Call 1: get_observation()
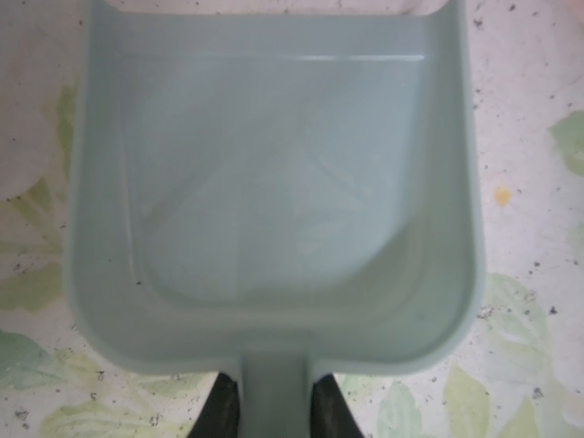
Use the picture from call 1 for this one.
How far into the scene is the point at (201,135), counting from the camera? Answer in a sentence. I'd say 0.109 metres.
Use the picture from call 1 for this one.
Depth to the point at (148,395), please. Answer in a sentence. The camera is 0.131 metres from the point at (148,395).
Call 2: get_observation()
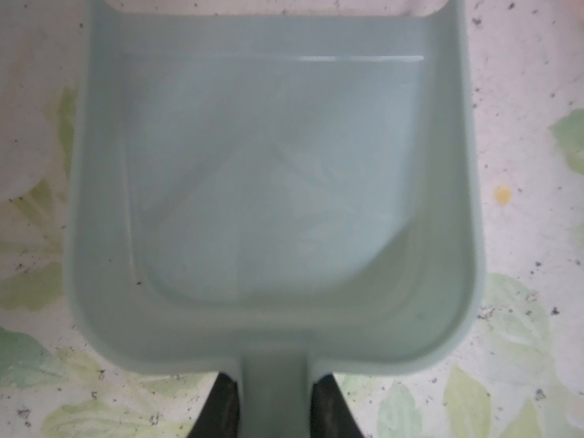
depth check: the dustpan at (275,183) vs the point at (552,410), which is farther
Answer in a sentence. The point at (552,410) is farther.
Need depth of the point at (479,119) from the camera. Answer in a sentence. The camera is 0.117 metres from the point at (479,119).
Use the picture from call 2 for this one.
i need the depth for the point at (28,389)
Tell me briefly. Maybe 0.128 metres.
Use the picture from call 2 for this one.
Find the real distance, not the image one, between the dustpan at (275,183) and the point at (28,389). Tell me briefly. Close to 0.157 metres.
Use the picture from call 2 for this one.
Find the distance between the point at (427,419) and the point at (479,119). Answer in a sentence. The distance is about 0.136 metres.
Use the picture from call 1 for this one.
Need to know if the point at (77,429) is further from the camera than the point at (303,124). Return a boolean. True
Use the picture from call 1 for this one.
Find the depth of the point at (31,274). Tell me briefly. Roughly 0.117 metres.
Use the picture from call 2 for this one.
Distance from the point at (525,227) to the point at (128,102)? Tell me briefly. Roughly 0.182 metres in a straight line.
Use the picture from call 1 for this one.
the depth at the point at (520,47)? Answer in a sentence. The point at (520,47) sits about 0.114 metres away.
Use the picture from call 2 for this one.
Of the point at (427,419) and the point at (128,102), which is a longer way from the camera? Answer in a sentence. The point at (427,419) is the farther one.
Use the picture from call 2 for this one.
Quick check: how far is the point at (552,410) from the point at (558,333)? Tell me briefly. Best guess: 0.038 metres.
